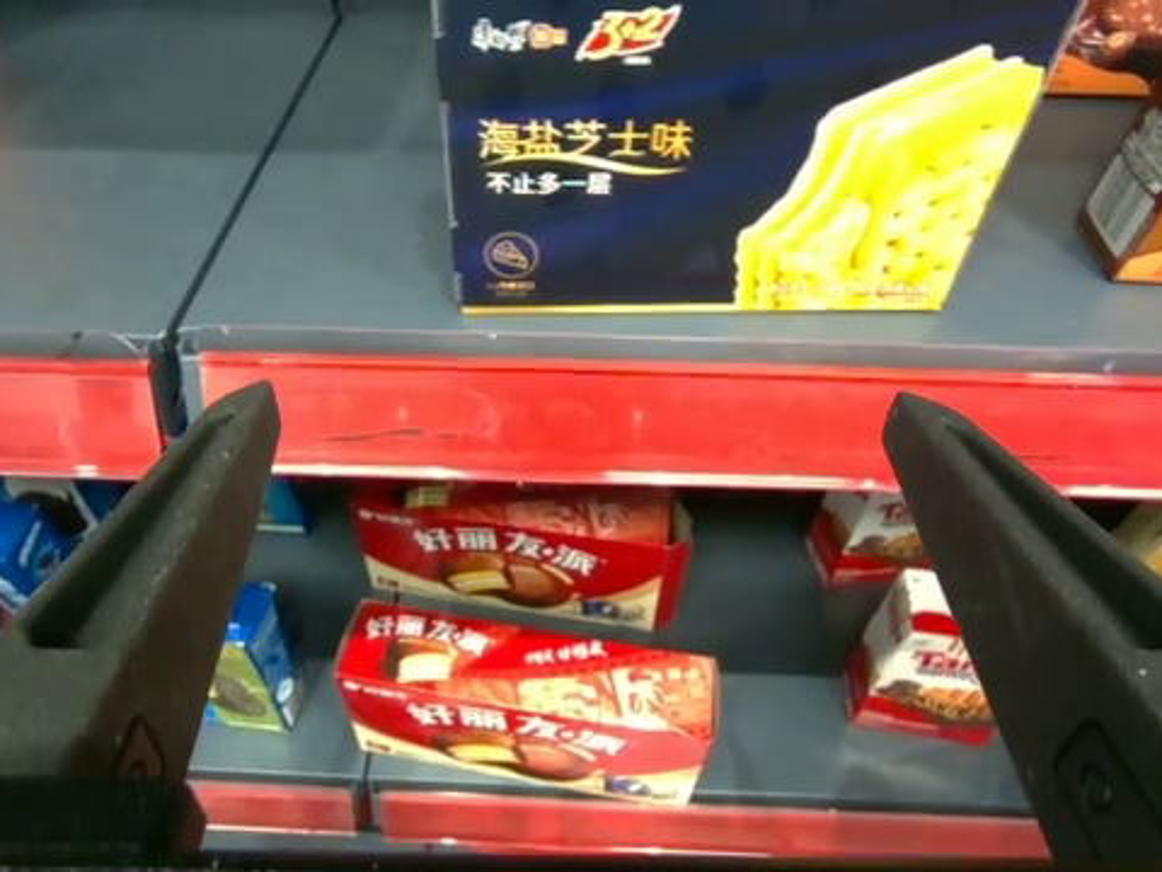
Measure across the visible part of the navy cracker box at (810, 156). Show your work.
Real size ≈ 15.9 cm
Endpoints: (449, 156), (1008, 156)
Apparent size = 1008 − 449 = 559 px
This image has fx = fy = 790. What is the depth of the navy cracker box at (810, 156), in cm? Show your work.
Depth = focal length × real size ÷ apparent size = 790 × 15.9 ÷ 559 = 22.5 cm
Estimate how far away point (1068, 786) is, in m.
0.082
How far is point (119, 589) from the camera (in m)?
0.082
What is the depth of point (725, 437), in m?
0.265
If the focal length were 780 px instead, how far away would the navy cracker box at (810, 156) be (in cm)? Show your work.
Depth = focal length × real size ÷ apparent size = 780 × 15.9 ÷ 559 = 22.2 cm
